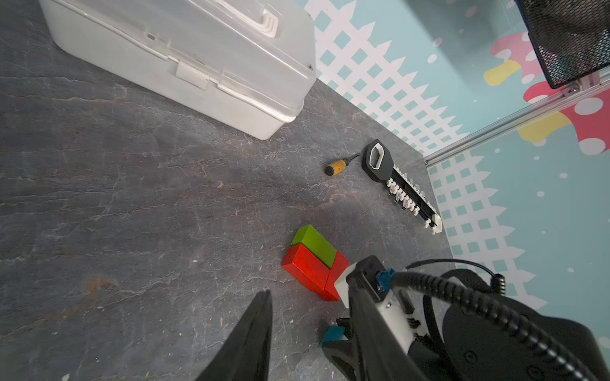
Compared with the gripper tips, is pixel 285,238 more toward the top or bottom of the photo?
top
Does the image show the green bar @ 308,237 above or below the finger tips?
above
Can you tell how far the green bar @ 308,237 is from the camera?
approx. 298 millimeters
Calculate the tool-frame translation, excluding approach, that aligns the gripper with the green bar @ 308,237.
right: 1 millimeter, down: 108 millimeters
